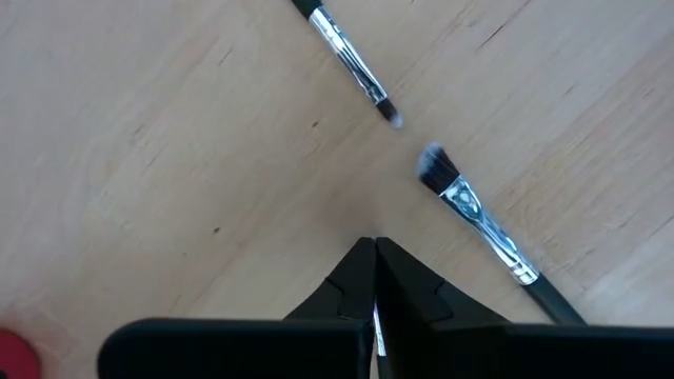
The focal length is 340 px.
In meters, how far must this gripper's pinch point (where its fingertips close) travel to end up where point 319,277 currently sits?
0.019

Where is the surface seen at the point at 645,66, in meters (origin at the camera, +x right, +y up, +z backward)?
(0.088, 0.036, -0.097)

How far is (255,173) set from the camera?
0.347 ft

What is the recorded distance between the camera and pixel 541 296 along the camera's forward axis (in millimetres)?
110

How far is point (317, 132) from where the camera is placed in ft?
0.337

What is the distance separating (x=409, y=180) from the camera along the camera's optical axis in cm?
10.5

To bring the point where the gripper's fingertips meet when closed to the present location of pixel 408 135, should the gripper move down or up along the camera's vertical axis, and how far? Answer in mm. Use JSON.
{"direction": "up", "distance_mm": 36}

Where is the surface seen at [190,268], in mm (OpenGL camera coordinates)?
(-50, -25, -113)

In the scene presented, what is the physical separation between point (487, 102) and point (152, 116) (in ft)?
0.329

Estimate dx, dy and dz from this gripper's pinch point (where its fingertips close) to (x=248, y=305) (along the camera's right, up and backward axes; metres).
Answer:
(-0.041, -0.019, -0.006)

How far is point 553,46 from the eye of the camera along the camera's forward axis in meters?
0.096

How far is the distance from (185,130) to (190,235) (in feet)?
0.111

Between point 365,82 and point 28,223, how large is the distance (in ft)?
0.387

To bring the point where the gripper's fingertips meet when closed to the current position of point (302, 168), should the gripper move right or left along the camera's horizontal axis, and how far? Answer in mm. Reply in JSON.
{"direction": "left", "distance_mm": 22}

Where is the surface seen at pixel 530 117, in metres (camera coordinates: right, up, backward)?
(0.057, 0.022, -0.101)

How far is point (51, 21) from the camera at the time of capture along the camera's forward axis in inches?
3.83

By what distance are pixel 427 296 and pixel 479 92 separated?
2.52 inches

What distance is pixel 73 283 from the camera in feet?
0.378

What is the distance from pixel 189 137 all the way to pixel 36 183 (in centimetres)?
5.3

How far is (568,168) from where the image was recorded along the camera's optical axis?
10.4cm

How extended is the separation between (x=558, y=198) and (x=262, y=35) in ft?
0.336

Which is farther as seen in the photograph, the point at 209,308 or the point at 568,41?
the point at 209,308

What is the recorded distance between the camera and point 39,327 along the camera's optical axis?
0.119 meters
